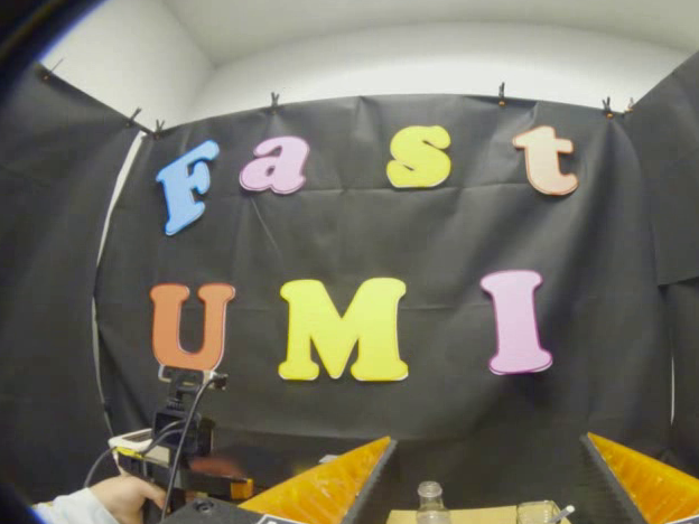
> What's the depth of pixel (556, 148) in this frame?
955 mm.
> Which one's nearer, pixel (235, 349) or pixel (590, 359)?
Pixel (590, 359).
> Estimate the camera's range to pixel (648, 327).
713 mm.
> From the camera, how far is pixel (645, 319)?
722 mm.
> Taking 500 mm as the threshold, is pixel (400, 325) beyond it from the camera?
Yep.
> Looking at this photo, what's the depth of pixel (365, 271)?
981 mm.
